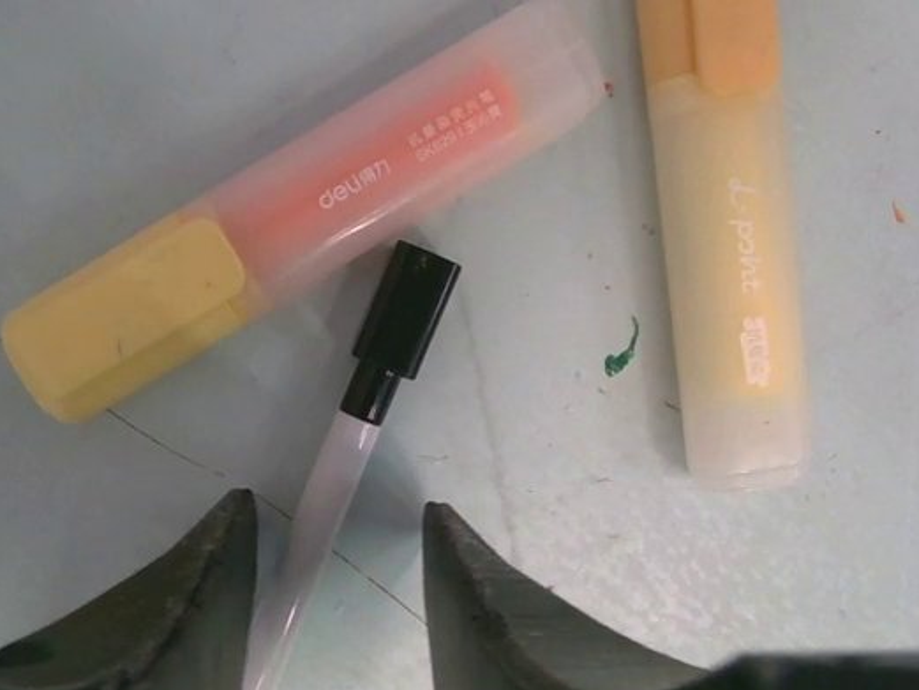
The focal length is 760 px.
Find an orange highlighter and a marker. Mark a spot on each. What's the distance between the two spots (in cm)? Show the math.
Orange highlighter: pixel (503, 92), depth ≈ 13.2 cm
Marker: pixel (711, 39), depth ≈ 13.0 cm
Gap in the image plane ≈ 3.7 cm
Depth gap = 13.2 - 13.0 = 0.2 cm
Total distance = √(gap in the image plane² + depth gap²) = √(3.7² + 0.2²) = 3.7 cm
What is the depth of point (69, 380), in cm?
13.2
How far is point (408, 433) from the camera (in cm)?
15.2
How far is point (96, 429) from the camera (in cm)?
14.9
